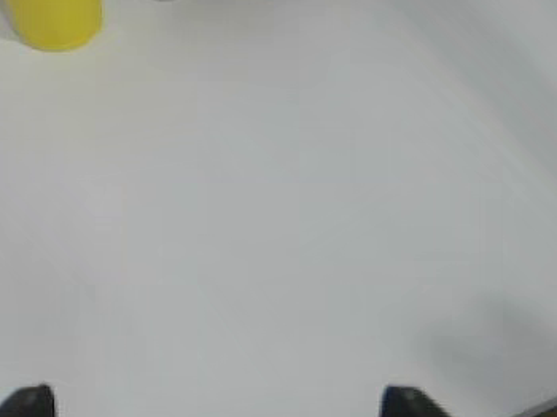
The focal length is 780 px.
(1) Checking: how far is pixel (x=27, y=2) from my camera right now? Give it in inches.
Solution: Around 15.0 inches.
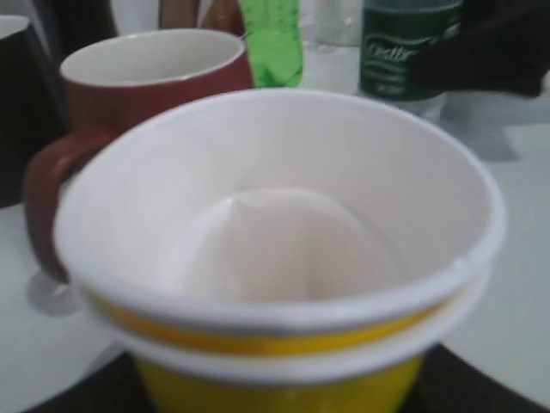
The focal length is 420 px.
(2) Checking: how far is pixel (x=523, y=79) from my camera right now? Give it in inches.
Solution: Around 8.8 inches.
